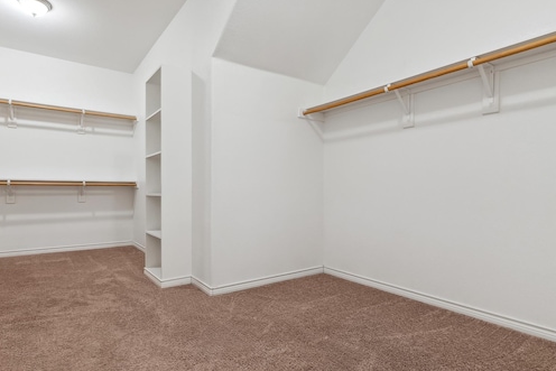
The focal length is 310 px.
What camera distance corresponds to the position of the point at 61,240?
12.5 ft

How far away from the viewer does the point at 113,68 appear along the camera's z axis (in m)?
4.29

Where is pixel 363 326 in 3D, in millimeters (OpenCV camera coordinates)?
(505, 850, 1916)

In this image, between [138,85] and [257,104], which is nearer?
[257,104]

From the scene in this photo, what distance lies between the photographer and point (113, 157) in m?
4.24

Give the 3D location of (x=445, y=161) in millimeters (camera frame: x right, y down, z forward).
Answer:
(1145, -160, 2276)

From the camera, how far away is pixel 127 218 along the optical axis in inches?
171

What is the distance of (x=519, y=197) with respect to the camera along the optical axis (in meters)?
1.95

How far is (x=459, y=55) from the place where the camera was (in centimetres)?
222

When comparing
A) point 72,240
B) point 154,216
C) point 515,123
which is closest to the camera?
point 515,123

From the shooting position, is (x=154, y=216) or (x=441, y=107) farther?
(x=154, y=216)

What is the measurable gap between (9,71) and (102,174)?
161 cm

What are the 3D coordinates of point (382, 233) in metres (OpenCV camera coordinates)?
(0.84, 0.40, 2.64)

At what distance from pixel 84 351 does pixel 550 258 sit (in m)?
2.54

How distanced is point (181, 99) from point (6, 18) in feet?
7.15

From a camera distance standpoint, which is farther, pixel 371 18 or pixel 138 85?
pixel 138 85

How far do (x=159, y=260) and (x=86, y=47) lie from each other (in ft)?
9.09

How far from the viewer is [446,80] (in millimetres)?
2266

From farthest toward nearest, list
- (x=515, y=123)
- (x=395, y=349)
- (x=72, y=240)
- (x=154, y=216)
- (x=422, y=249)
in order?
(x=72, y=240), (x=154, y=216), (x=422, y=249), (x=515, y=123), (x=395, y=349)

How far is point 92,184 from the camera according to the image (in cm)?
377

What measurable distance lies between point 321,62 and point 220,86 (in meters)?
1.02

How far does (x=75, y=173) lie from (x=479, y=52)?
4433 millimetres

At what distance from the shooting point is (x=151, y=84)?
2.93 metres
